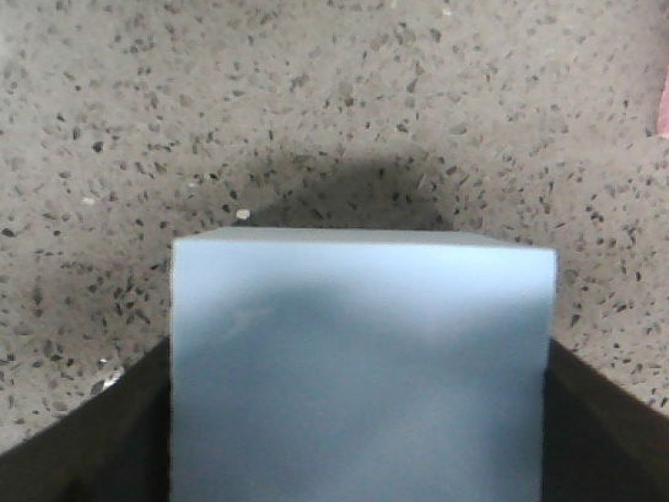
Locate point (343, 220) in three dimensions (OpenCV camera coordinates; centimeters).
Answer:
(0.2, -0.8, 15.6)

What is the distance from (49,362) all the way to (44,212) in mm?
37

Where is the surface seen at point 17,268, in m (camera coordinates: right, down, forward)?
(-0.077, 0.004, 0.150)

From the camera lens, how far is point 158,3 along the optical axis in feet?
0.487

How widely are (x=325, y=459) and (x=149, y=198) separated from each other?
0.277ft

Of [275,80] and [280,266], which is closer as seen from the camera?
[280,266]

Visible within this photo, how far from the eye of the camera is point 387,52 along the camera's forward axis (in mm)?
154

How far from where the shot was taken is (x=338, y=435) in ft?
0.317

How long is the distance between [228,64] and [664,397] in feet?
0.486

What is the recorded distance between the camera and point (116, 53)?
14.8cm

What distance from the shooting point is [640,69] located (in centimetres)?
16.0

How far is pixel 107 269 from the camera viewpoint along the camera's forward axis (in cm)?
15.2

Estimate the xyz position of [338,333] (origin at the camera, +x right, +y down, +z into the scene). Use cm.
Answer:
(0.1, 1.3, 9.6)

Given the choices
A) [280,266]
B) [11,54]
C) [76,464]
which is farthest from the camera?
[11,54]

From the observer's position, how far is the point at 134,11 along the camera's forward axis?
148mm

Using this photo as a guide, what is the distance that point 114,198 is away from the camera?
0.494ft

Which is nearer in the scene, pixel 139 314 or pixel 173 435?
pixel 173 435

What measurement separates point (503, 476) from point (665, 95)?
0.116 metres

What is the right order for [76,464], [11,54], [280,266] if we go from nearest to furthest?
[76,464] → [280,266] → [11,54]

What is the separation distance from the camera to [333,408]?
0.096 meters

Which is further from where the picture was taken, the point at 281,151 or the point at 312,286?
the point at 281,151

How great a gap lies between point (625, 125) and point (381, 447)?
11.6 centimetres

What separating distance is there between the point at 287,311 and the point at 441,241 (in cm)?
3.2
